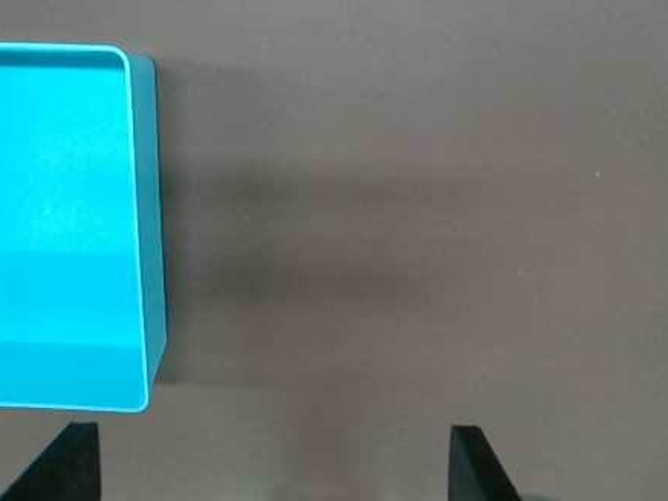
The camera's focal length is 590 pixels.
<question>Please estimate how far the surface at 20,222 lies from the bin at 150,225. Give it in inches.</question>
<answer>5.9 in</answer>
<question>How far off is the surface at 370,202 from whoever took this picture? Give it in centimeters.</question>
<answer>56.9 cm</answer>
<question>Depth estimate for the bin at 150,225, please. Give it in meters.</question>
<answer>0.526 m</answer>
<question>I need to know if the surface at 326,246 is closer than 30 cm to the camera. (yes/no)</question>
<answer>No</answer>
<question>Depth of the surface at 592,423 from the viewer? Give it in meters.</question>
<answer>0.661 m</answer>
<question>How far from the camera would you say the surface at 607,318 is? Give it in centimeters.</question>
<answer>61.7 cm</answer>
